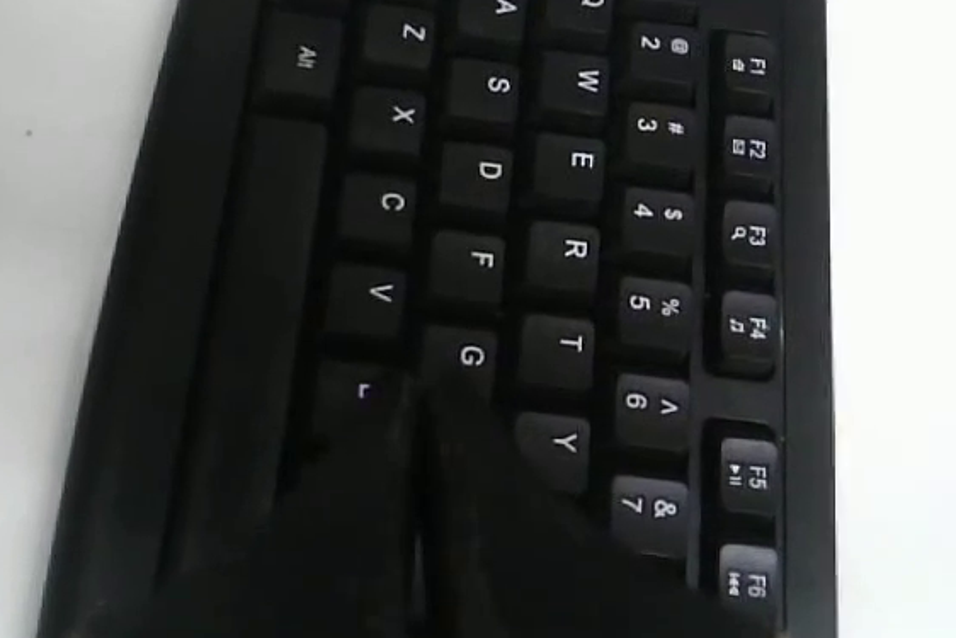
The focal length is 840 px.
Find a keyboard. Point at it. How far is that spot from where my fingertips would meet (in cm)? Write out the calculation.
Where the fingertips would meet: pixel (421, 476), depth: about 12.0 cm
Keyboard: pixel (489, 123), depth: about 17.1 cm
Forward = object depth - fingertip depth = 17.1 - 12.0 = 5.1 cm
Right of the fingertips: about 1.4 cm
Down from the fingertips: about -5.8 cm
Distance = sqrt(forward^2 + right^2 + down^2) = sqrt(5.1^2 + 1.4^2 + (-5.8)^2) = 7.8 cm
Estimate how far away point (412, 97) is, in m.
0.171
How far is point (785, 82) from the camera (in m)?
0.182
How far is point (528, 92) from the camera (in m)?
0.175
